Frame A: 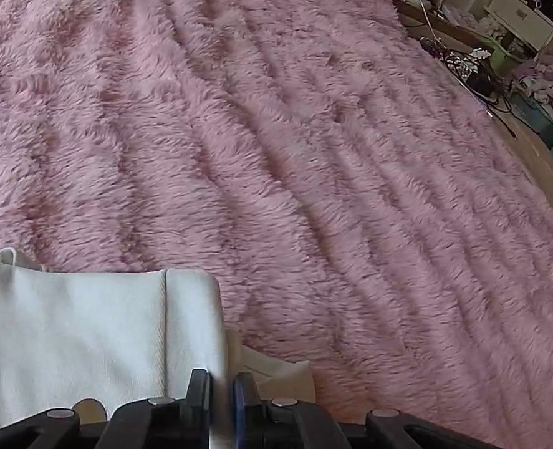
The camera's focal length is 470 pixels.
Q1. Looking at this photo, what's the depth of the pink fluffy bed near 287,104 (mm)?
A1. 505 mm

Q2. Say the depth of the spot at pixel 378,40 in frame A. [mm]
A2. 800 mm

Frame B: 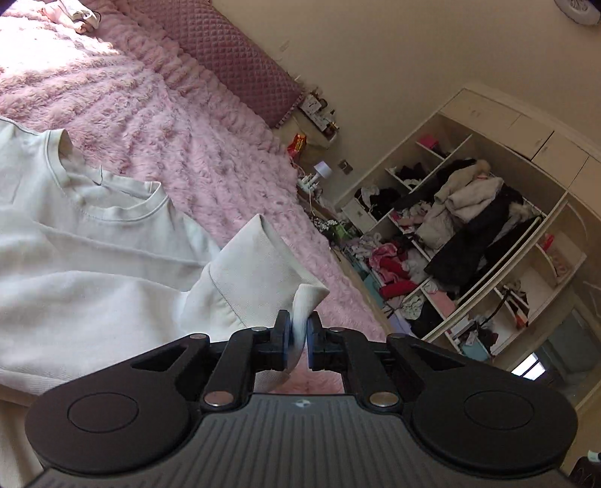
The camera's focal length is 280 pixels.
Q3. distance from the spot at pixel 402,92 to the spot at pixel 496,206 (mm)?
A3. 1406 mm

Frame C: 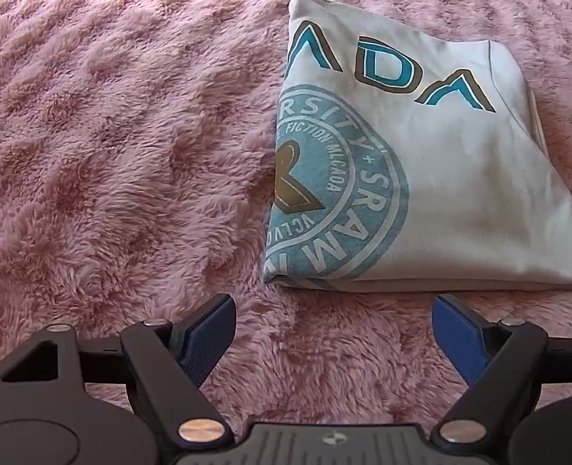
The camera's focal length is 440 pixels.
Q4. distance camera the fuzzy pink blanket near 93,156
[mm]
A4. 336 mm

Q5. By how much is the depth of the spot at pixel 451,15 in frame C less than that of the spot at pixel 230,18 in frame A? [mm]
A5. 110 mm

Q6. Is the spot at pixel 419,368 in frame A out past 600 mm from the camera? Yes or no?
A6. no

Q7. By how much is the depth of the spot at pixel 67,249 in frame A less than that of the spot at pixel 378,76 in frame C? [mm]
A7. 116 mm

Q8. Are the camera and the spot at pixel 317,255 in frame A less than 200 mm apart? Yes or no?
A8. no

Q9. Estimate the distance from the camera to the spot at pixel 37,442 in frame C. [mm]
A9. 53 mm

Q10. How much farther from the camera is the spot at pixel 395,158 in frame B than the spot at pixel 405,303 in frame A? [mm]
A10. 2393 mm

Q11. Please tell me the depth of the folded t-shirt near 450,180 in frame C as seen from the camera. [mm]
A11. 307 mm

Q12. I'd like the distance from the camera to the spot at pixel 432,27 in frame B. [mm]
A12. 1825 mm

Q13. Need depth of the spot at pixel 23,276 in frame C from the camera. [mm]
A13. 258 mm

